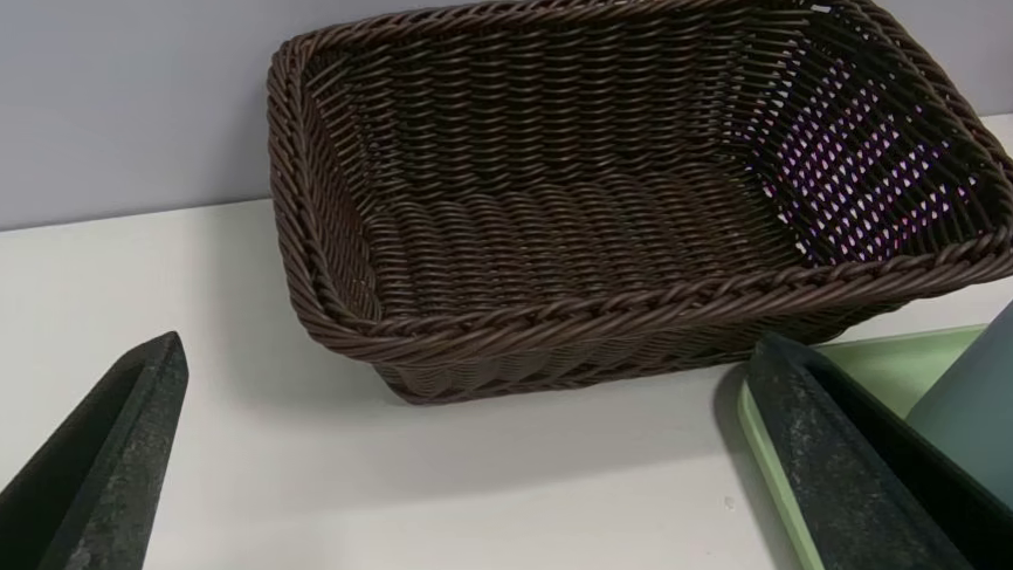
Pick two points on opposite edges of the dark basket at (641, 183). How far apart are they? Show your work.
True size: about 29.8 cm
Opposite edges: (276, 225), (997, 140)
Size in the image = sqrt((997 - 276)^2 + (225 - 140)^2) = 726 px
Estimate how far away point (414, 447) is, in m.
0.355
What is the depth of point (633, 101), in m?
0.408
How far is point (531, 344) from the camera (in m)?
0.267
